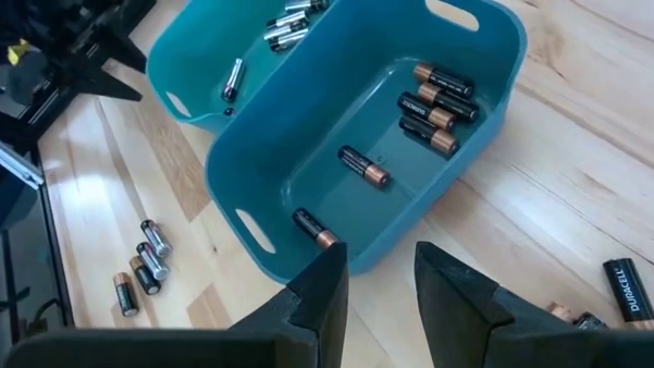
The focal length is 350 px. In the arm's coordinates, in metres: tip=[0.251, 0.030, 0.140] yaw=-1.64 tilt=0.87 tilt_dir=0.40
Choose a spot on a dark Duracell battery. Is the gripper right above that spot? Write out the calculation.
Dark Duracell battery: pixel (619, 268)
Spot straight below the gripper: (466, 304)
Gap right in the picture ≈ 0.083 m
Gap up in the picture ≈ 0.014 m
Picture right, in the arm's axes = (cos(yaw), sin(yaw)) = (cos(-1.64), sin(-1.64)) = (-0.069, -0.998)
Picture up, in the arm's axes = (-sin(yaw), cos(yaw)) = (0.998, -0.069)
Move = gap right × picture right + gap up × picture up = 0.083 × (-0.069, -0.998) + 0.014 × (0.998, -0.069) = (0.008, -0.084) m
Target = tip + move = (0.251, 0.030) + (0.008, -0.084) = (0.259, -0.054) m
Distance to move = √(0.008² + (-0.084)²) = 0.084 m
Lined up (within 0.02 m)? 0.084 ≥ 0.02, so no
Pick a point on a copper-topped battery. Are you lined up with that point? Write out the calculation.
Copper-topped battery: pixel (429, 113)
Spot straight below the gripper: (466, 304)
Gap right in the picture ≈ -0.006 m
Gap up in the picture ≈ 0.137 m
Picture right, in the arm's axes = (cos(yaw), sin(yaw)) = (cos(-1.64), sin(-1.64)) = (-0.069, -0.998)
Picture up, in the arm's axes = (-sin(yaw), cos(yaw)) = (0.998, -0.069)
Move = gap right × picture right + gap up × picture up = -0.006 × (-0.069, -0.998) + 0.137 × (0.998, -0.069) = (0.137, -0.003) m
Target = tip + move = (0.251, 0.030) + (0.137, -0.003) = (0.388, 0.027) m
Distance to move = √(0.137² + (-0.003)²) = 0.137 m
Lined up (within 0.02 m)? 0.137 ≥ 0.02, so no
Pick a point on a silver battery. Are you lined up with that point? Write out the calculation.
Silver battery: pixel (156, 265)
Spot straight below the gripper: (466, 304)
Gap right in the picture ≈ -0.291 m
Gap up in the picture ≈ 0.049 m
Picture right, in the arm's axes = (cos(yaw), sin(yaw)) = (cos(-1.64), sin(-1.64)) = (-0.069, -0.998)
Picture up, in the arm's axes = (-sin(yaw), cos(yaw)) = (0.998, -0.069)
Move = gap right × picture right + gap up × picture up = -0.291 × (-0.069, -0.998) + 0.049 × (0.998, -0.069) = (0.069, 0.287) m
Target = tip + move = (0.251, 0.030) + (0.069, 0.287) = (0.320, 0.317) m
Distance to move = √(0.069² + 0.287²) = 0.295 m
Lined up (within 0.02 m)? 0.295 ≥ 0.02, so no
